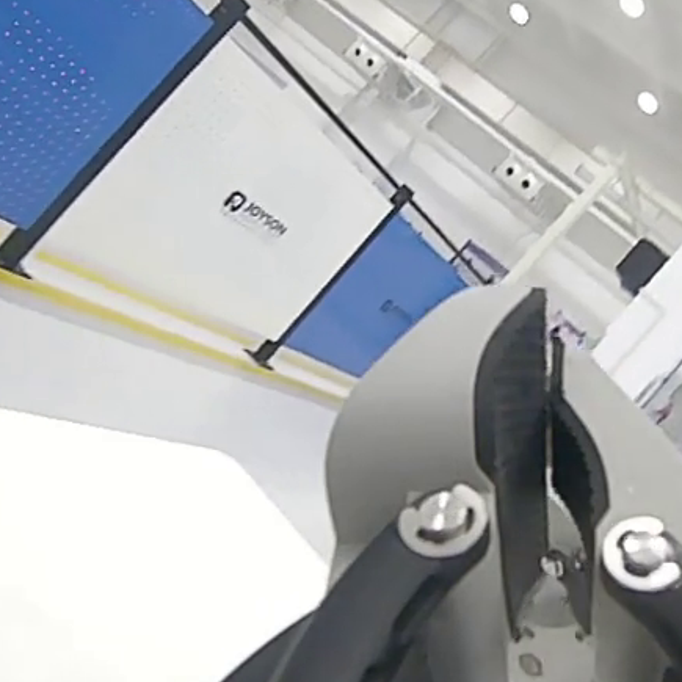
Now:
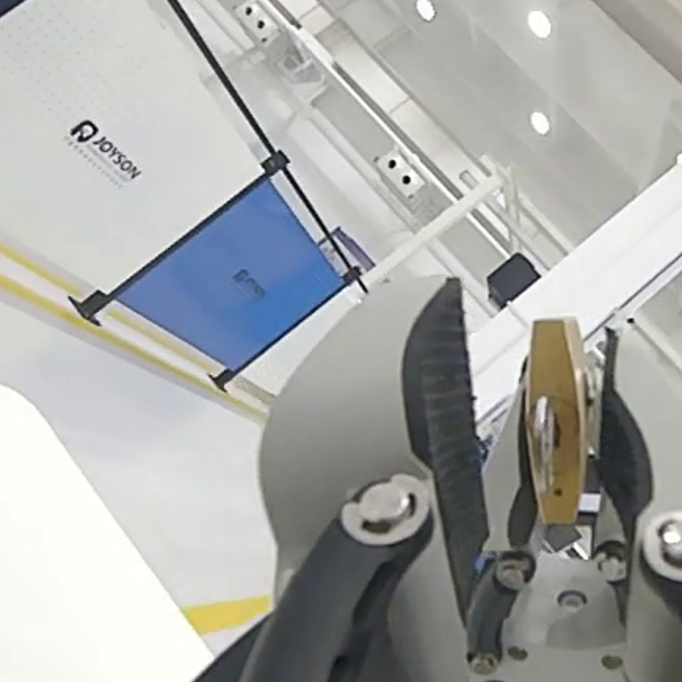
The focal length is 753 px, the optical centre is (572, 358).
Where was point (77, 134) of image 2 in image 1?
[229, 204]
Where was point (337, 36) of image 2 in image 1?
[441, 58]
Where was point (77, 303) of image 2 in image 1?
[252, 353]
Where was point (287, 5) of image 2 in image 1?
[391, 38]
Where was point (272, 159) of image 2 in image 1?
[397, 193]
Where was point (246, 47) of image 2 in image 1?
[361, 86]
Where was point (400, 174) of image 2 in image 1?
[519, 180]
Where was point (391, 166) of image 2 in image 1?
[509, 174]
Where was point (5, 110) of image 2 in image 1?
[169, 192]
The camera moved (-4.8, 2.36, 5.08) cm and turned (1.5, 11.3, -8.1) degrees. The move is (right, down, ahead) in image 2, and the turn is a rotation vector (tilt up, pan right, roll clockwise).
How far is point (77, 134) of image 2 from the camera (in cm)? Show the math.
Match in image 1: (229, 204)
Lens distortion: too large to triangulate
Estimated depth ≈ 257.4 cm
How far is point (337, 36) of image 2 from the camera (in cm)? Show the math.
Match in image 1: (441, 58)
Lens distortion: small
With the camera's turn undone = (441, 58) rotated by (-1.5, -11.3, 8.1) degrees = (329, 40)
Shift in x = 329 − 337 = -8 px, too small to triangulate
Estimated depth ≈ 661.5 cm
